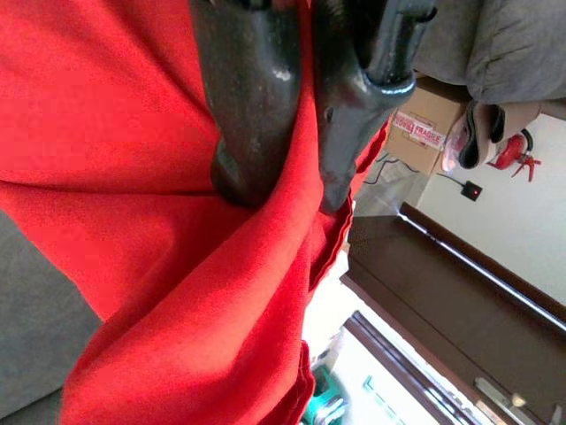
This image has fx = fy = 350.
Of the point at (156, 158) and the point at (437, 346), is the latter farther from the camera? yep
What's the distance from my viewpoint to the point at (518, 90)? approx. 28.7 in
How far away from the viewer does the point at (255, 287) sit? approx. 2.4 in
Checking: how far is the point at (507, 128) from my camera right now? approx. 34.2 in
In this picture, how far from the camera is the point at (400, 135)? approx. 39.3 in
